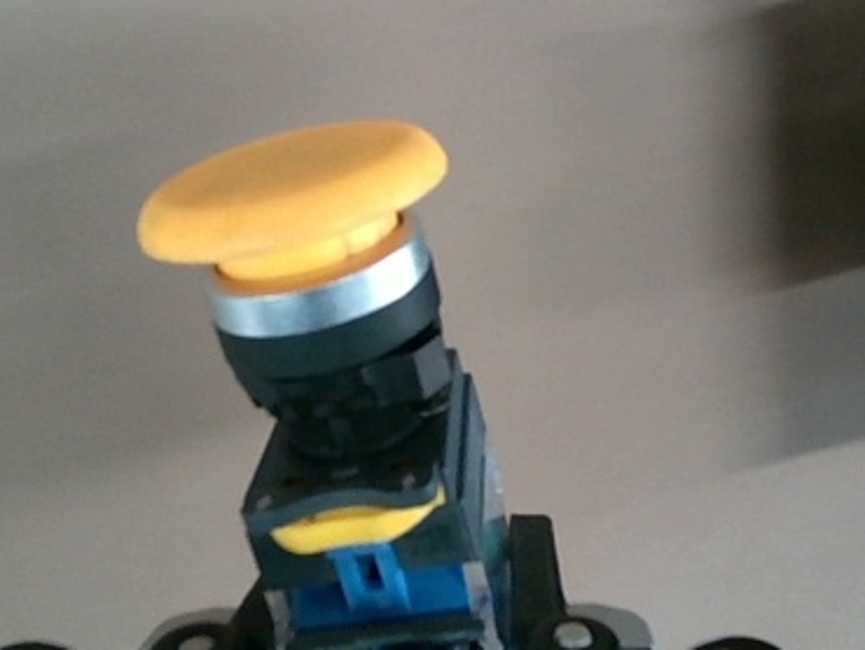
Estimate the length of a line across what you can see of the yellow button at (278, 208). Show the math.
True size ~ 3.7 cm
Edges: (143, 247), (445, 161)
Apparent size = sqrt((445 - 143)**2 + (247 - 161)**2) = 314 px
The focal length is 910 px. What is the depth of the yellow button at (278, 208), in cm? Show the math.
Distance = focal length * true size / apparent size = 910 * 3.7 / 314 = 10.7 cm
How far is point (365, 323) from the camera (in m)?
0.102
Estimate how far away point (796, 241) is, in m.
0.301
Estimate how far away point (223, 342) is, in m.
0.108
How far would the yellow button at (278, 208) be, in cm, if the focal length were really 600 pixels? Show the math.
Distance = focal length * true size / apparent size = 600 * 3.7 / 314 = 7.1 cm
